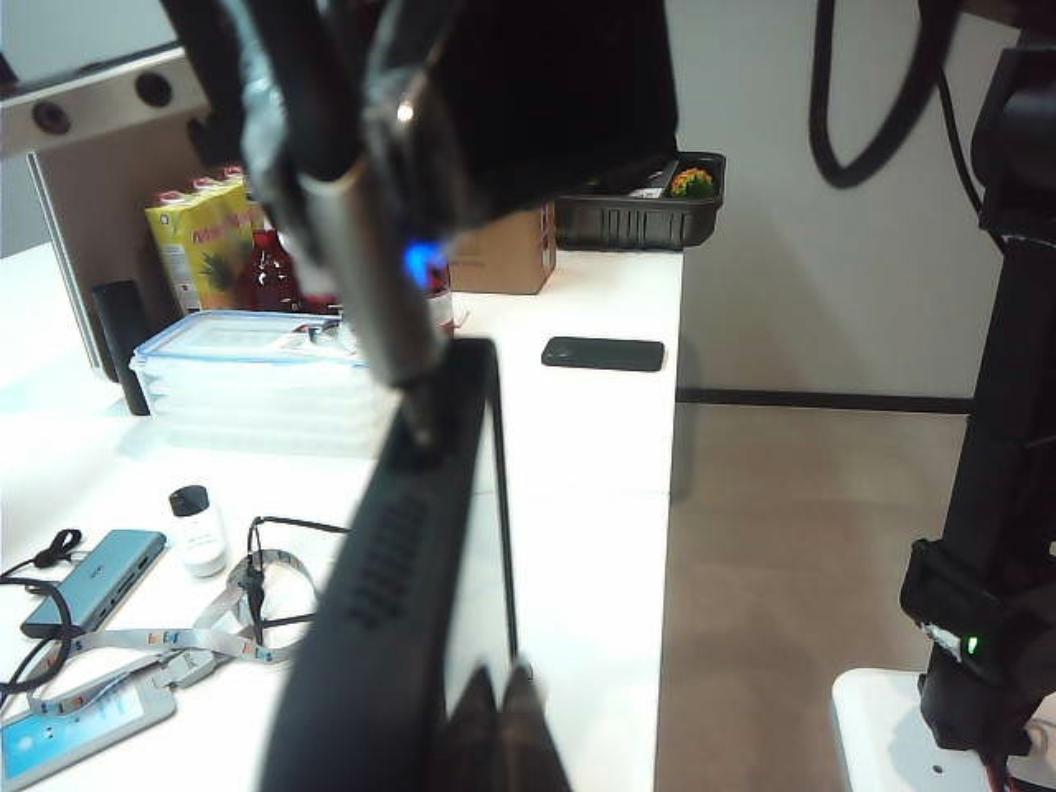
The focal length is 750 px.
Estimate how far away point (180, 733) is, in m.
0.511
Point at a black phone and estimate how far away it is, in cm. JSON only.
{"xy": [573, 353], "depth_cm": 101.7}
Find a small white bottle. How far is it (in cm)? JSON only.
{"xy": [200, 543], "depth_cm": 65.8}
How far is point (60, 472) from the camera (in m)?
0.816
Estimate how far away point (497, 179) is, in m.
0.088
